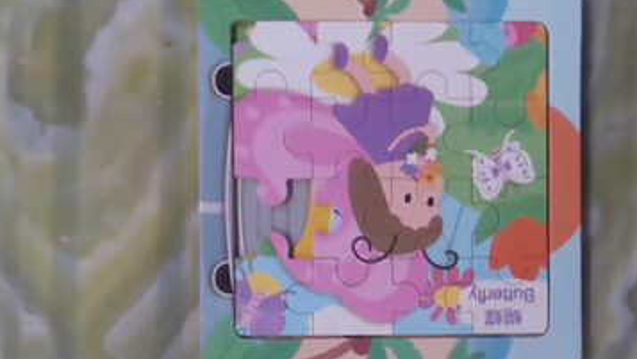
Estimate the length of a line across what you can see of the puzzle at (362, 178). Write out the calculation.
Actual span ≈ 14.5 cm
Opposite edges: (202, 178), (579, 178)
Span in the image = 579 − 202 = 377 px
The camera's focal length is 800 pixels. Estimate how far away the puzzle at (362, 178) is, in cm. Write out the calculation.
Distance = focal length × actual span ÷ span in the image = 800 × 14.5 ÷ 377 = 30.8 cm
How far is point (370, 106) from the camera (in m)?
0.309
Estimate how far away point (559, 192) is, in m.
0.311
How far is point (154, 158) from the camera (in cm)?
31.3
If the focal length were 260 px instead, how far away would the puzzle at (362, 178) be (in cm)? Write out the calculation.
Distance = focal length × actual span ÷ span in the image = 260 × 14.5 ÷ 377 = 10.0 cm
